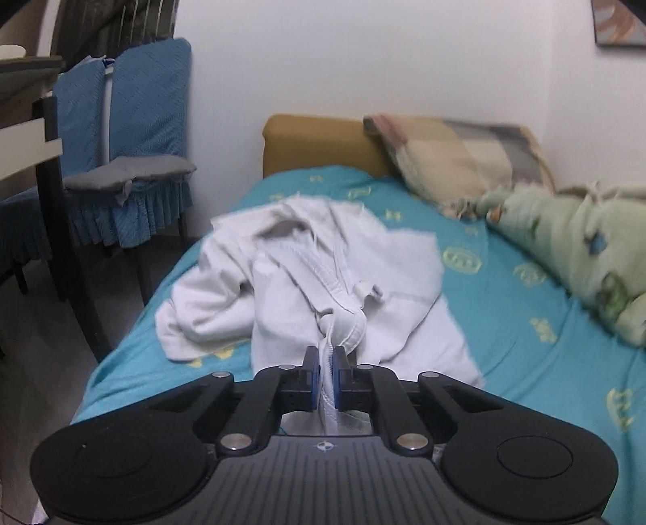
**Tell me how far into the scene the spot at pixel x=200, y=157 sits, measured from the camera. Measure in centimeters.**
~104.6 centimeters

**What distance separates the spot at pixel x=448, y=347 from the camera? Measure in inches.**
~9.0 inches

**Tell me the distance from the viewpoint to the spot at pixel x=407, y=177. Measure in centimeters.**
~77.3 centimeters

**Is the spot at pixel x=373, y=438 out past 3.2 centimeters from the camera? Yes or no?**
yes

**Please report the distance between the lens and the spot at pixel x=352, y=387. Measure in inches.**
~3.8 inches

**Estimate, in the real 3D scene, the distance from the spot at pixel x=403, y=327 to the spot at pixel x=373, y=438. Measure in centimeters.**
~18.2 centimeters

